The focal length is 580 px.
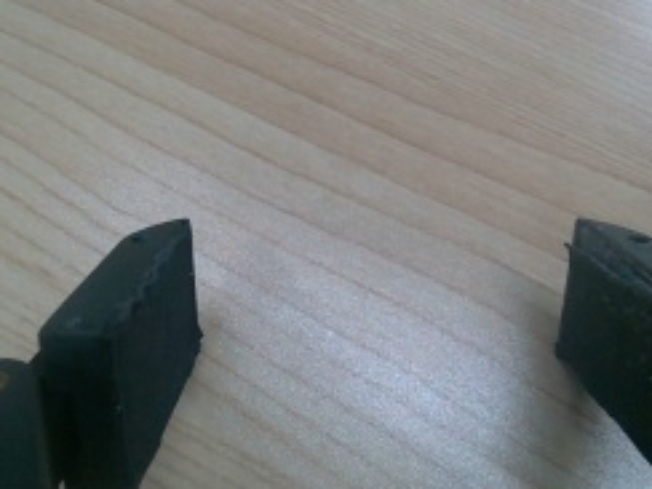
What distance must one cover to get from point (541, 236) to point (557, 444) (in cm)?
4.0

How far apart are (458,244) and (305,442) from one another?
0.159 feet

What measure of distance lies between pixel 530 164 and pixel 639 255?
52mm

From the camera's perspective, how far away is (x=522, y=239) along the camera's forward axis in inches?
4.64

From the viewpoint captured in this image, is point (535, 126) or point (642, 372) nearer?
point (642, 372)

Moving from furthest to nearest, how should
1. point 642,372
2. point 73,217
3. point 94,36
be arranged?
1. point 94,36
2. point 73,217
3. point 642,372

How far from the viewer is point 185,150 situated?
0.129m

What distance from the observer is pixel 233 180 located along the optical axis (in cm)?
12.5

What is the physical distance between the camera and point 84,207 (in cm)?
12.2

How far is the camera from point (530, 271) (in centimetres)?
11.5

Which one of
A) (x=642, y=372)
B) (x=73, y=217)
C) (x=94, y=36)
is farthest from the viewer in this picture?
(x=94, y=36)

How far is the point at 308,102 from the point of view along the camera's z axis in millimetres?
135

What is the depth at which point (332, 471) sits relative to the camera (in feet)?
0.324

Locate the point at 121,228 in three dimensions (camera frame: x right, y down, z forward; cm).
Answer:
(-4.2, -0.3, 12.0)

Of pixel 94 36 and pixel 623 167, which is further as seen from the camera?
pixel 94 36

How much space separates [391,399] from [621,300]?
43mm

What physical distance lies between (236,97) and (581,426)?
9.9 centimetres

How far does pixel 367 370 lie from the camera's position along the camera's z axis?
106mm

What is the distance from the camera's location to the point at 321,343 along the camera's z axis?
10.9 cm

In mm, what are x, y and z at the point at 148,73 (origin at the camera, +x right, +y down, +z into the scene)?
(-43, -41, 139)

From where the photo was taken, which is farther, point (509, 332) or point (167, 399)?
point (509, 332)

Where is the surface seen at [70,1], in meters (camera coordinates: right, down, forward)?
(-0.068, -0.064, 0.152)

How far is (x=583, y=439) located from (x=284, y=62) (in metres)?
0.103
